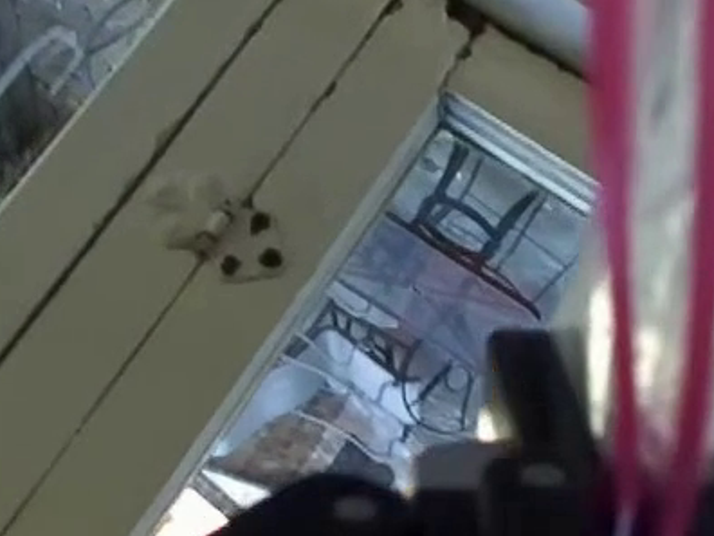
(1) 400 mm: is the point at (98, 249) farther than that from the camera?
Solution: Yep.
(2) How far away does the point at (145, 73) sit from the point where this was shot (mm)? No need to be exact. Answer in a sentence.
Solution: The distance from the camera to the point at (145, 73) is 660 mm.
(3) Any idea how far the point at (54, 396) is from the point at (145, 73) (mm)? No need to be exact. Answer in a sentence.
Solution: The point at (54, 396) and the point at (145, 73) sit about 170 mm from each other.
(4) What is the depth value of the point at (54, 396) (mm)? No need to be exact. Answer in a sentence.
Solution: The camera sees the point at (54, 396) at a depth of 601 mm.
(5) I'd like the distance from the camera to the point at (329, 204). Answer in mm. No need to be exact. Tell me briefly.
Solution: The scene depth at the point at (329, 204) is 653 mm.
